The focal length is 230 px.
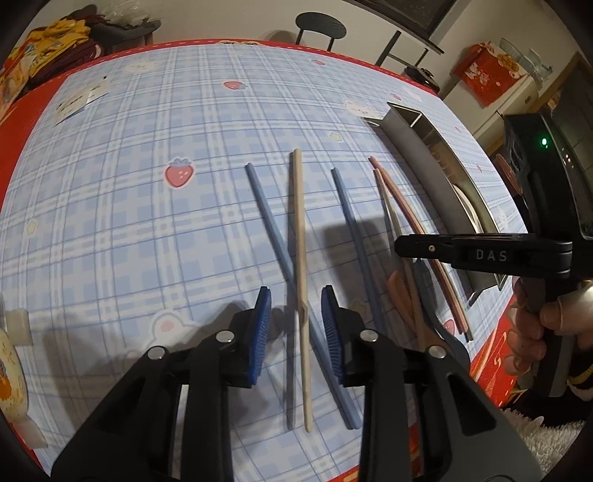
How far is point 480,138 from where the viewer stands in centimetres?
129.0

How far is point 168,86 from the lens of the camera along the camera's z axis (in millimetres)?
205

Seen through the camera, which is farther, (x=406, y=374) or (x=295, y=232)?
(x=295, y=232)

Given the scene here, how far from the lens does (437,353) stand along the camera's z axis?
62 millimetres

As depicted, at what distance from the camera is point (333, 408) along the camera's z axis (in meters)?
0.125

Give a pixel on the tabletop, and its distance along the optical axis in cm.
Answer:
[148,223], 14.0 cm

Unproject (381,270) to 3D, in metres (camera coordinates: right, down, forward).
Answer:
(0.073, 0.028, 0.186)

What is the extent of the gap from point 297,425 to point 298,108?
12.33 inches

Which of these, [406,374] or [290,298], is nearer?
[406,374]

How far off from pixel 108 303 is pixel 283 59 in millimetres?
427

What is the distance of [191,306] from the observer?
0.421 ft

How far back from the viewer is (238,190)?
17.4cm

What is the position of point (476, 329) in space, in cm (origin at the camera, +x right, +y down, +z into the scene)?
(21.9, 11.2, 19.8)

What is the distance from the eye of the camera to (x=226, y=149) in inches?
7.40

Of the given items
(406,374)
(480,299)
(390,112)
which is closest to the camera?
(406,374)

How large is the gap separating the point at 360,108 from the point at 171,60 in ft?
1.022

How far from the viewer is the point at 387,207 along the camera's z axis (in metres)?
0.221

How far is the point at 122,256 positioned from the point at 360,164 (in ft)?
0.791
